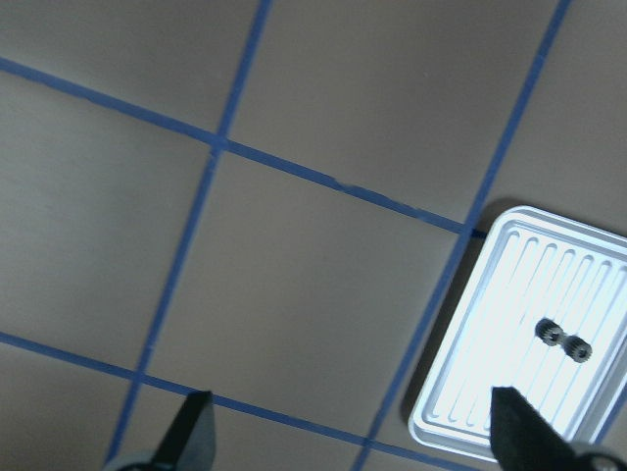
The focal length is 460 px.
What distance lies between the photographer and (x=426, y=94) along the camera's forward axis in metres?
0.390

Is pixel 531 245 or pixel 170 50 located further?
pixel 531 245

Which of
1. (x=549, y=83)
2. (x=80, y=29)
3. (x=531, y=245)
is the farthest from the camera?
(x=531, y=245)

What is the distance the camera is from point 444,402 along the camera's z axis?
1.512 feet

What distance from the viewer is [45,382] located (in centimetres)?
43.5

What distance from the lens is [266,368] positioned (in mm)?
443

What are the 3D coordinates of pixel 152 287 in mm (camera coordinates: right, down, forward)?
(-150, 48, 418)

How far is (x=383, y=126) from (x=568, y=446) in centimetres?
31.9

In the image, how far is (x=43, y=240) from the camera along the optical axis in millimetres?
404

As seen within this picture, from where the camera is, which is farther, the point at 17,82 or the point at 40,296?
the point at 40,296

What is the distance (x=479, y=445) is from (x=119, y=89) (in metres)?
0.486

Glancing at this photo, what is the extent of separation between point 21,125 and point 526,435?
1.394 ft

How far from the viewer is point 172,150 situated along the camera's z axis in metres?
0.391

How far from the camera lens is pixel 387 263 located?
424 millimetres

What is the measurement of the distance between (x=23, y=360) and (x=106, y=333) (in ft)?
0.280

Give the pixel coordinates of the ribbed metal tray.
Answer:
(490, 392)

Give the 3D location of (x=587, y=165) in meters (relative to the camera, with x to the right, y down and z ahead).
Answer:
(0.246, -0.064, 0.412)

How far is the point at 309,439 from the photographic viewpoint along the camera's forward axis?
0.463 m
